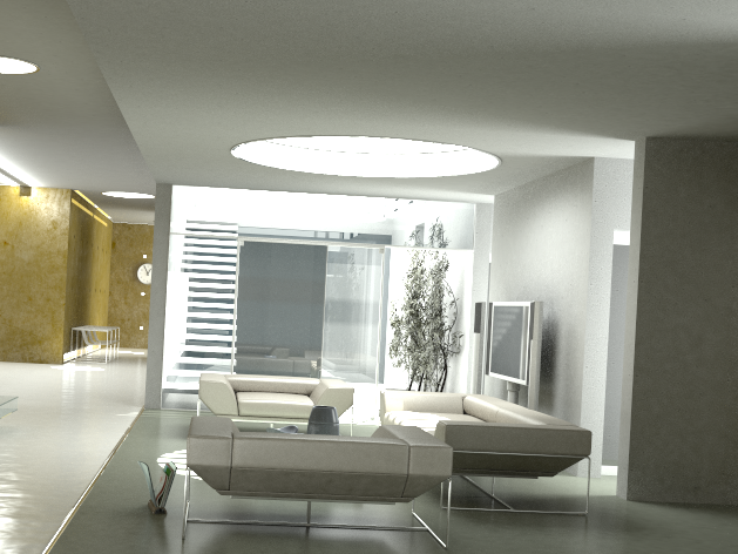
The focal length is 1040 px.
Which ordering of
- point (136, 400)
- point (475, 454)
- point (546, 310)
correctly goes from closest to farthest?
point (475, 454), point (546, 310), point (136, 400)

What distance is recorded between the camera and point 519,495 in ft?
25.4

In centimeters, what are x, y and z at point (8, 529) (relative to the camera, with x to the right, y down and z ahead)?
(-197, 138, 551)

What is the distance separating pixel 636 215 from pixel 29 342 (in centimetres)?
1383

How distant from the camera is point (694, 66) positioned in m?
5.77

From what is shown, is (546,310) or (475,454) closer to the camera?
(475,454)

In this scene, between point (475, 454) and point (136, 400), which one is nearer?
point (475, 454)

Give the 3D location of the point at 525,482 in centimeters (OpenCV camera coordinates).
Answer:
(124, 164, 838)

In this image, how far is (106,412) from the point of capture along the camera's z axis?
11526 millimetres

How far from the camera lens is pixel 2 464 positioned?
7.62 m

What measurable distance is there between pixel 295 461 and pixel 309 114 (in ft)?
9.49

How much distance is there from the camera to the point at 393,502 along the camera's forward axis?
602cm

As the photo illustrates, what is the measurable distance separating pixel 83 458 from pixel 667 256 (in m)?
4.77

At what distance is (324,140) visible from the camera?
10.4 m

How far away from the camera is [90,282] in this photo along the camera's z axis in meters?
22.9

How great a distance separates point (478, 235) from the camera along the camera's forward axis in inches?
508

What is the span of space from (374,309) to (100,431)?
13.2 feet

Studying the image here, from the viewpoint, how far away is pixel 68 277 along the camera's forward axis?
63.6 feet

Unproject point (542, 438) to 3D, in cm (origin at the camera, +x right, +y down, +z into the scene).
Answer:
(117, 109, 711)

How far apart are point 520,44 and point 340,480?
2.52 meters

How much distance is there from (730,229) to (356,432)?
15.2 ft

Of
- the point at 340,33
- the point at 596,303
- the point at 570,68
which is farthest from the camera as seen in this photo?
the point at 596,303

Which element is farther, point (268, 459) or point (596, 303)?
point (596, 303)
